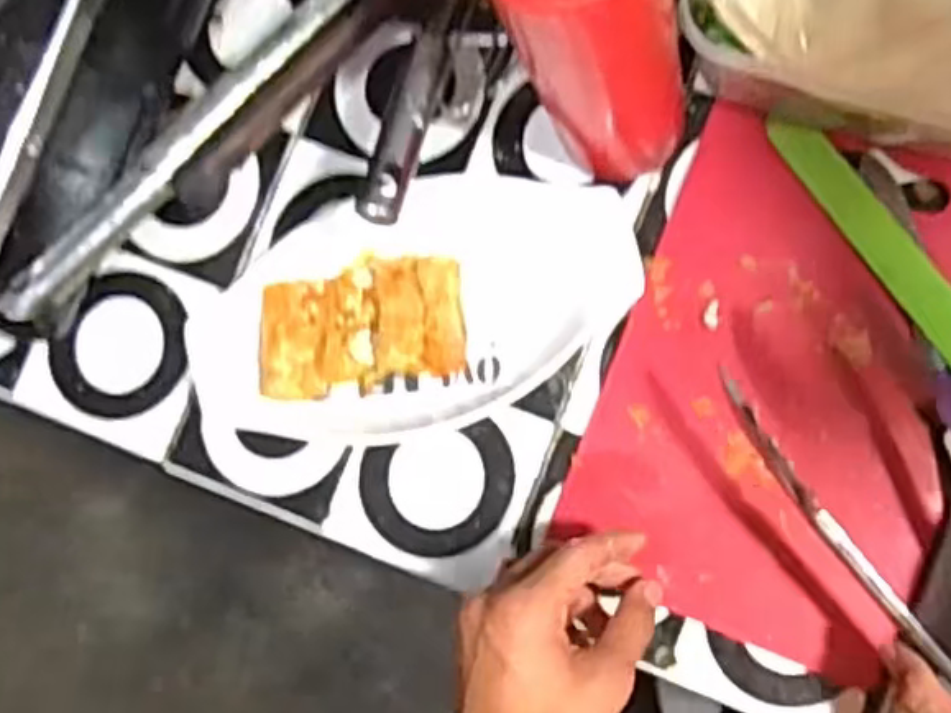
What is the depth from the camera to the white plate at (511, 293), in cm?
54.1
